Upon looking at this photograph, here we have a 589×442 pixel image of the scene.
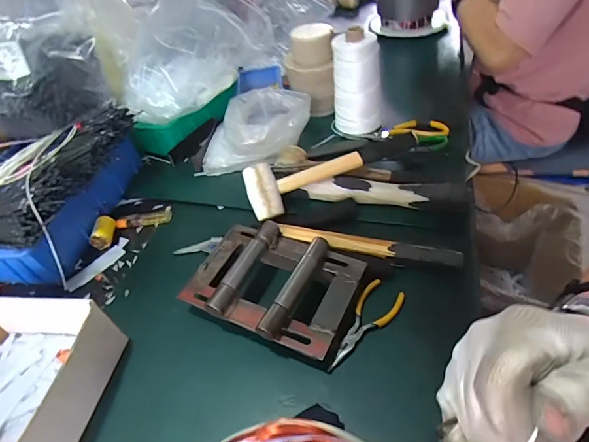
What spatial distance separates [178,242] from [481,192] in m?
0.860

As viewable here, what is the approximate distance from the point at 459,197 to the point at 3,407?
58.4 cm

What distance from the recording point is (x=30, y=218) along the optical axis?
50.8 centimetres

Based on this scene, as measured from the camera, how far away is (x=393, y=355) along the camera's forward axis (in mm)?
417

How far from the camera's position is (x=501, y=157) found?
1.038 m

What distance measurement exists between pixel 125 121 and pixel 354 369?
51.6cm

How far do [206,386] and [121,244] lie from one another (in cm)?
28.0

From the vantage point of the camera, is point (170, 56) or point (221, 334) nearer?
point (221, 334)

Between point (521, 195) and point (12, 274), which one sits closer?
point (12, 274)

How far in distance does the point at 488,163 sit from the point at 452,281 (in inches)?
29.15

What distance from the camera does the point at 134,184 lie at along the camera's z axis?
2.225 ft

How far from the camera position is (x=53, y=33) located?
68.0 cm

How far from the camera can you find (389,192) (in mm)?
542

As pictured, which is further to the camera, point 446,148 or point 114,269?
point 446,148

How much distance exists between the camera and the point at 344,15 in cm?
121.0

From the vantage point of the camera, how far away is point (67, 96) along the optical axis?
2.037 ft

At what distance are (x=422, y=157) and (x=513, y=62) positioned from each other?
0.412 metres

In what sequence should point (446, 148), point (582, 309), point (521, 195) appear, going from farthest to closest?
point (521, 195)
point (446, 148)
point (582, 309)

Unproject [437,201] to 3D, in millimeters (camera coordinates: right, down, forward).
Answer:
(194, -26, 518)

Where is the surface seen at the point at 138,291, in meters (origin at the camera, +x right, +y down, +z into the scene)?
(-0.209, 0.096, 0.525)

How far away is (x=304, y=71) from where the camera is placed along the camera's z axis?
0.714m

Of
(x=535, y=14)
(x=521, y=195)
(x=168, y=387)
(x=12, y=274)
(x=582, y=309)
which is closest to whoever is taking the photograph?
(x=582, y=309)

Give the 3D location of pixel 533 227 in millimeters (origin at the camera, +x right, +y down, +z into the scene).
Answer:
(632, 18, 1000)
